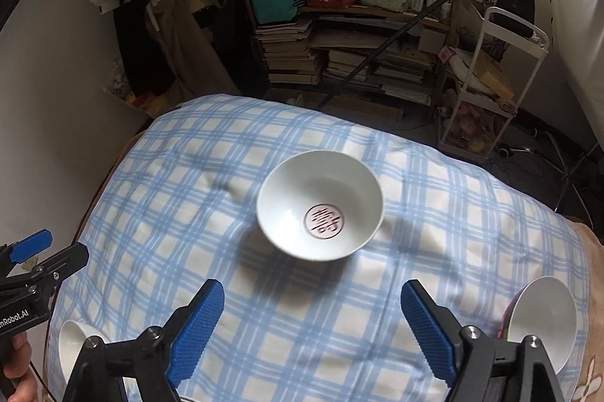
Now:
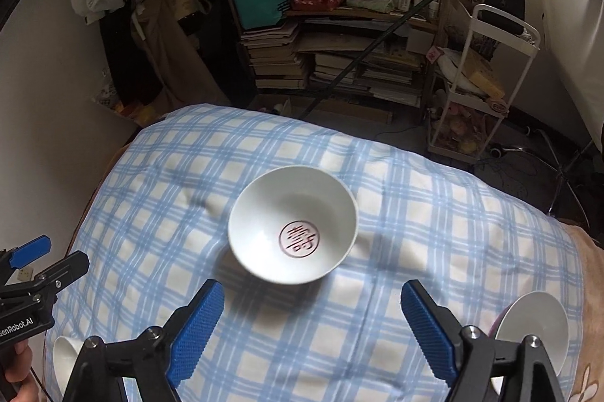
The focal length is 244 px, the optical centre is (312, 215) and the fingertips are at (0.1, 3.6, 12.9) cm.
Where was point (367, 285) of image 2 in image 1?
[389, 267]
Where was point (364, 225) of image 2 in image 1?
[387, 209]
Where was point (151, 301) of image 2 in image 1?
[168, 283]
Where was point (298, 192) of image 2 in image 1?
[324, 175]
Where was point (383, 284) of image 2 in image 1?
[405, 266]
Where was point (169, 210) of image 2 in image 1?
[189, 193]
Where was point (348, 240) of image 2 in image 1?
[374, 222]
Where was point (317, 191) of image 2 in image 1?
[344, 175]
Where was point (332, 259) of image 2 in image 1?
[357, 240]
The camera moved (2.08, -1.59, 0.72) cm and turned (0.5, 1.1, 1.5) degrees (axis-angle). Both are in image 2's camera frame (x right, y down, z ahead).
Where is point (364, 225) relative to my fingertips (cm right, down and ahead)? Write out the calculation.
In image 1: (387, 209)
Lens distortion: small
With the camera's turn undone = (387, 209) rotated by (-0.5, -1.1, -1.5) degrees = (382, 209)
Shift in x = 382 − 364 = 18 px
Pixels from centre = 382 − 312 = 70 px
Depth = (focal length × move right − pixels from centre × move ahead) / shift = (244 × 2.08 − 70 × 0.72) / 18 = (507.52 − 50.4) / 18 = 457.12 / 18 = 25.4 cm
Right of the camera = (x − centre x) × depth / focal length = (364 − 312) × 25.4 / 244 = 5.4 cm
Down from the camera = (y − centre y) × depth / focal length = (225 − 215) × 25.4 / 244 = 1.0 cm
From the fingertips = (right, down, depth) − fingertips = (5.4, 1.0, 25.4) − (0.1, 3.6, 12.9) = (5.3, -2.6, 12.5) cm
Is that point where the fingertips would close? no
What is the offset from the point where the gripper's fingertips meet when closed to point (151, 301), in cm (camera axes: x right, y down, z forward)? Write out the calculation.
In image 1: (168, 283)
Lens distortion: too large to triangulate
Estimated depth ≈ 22.5 cm
Right of the camera ≈ -18.8 cm
Down from the camera ≈ 9.9 cm
From the fingertips = (right, down, depth) − fingertips = (-18.8, 9.9, 22.5) − (0.1, 3.6, 12.9) = (-18.9, 6.3, 9.6) cm
Is that point where the fingertips would close? no
